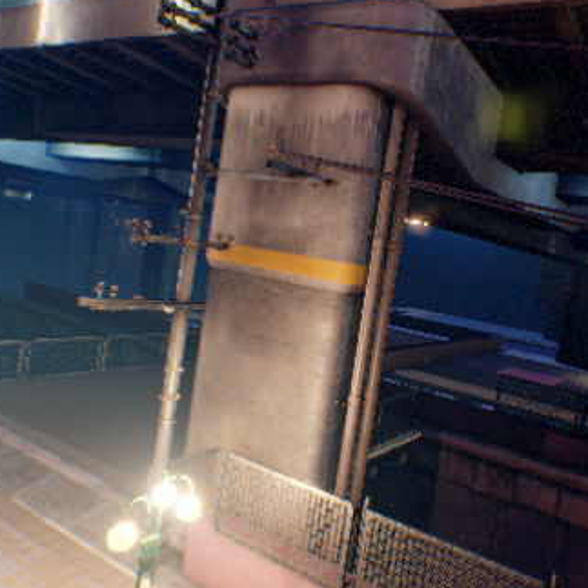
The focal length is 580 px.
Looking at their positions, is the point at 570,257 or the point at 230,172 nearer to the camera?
the point at 230,172

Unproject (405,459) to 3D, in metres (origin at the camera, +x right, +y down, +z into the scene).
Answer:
(3.38, 4.93, 17.16)

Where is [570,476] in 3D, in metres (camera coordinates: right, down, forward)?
(7.59, 4.97, 15.16)

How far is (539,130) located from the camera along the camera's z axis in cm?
1132

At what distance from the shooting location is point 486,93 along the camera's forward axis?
11061 mm

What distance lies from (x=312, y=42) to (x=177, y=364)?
18.4 ft

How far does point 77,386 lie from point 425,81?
13.6 meters

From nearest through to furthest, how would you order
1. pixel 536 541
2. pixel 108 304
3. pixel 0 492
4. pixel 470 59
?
1. pixel 108 304
2. pixel 470 59
3. pixel 0 492
4. pixel 536 541

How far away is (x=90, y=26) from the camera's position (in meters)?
14.8

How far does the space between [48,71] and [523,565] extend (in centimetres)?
2043

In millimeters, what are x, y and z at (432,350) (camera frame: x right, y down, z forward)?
(7291, 2915, 29602)

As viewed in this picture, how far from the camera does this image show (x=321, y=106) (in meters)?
9.54

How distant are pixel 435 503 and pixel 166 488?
12742 millimetres

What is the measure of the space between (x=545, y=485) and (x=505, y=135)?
32.6 feet

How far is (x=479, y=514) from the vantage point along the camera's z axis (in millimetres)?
16948

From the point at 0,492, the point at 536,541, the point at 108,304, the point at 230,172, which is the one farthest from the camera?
the point at 536,541

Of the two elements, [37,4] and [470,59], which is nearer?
[470,59]

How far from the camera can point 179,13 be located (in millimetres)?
7987

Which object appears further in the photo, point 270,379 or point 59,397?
point 59,397

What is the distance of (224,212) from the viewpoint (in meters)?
10.8

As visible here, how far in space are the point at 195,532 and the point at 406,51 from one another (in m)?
7.95

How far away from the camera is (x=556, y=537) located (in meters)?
15.6

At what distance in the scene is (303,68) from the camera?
9.68 metres
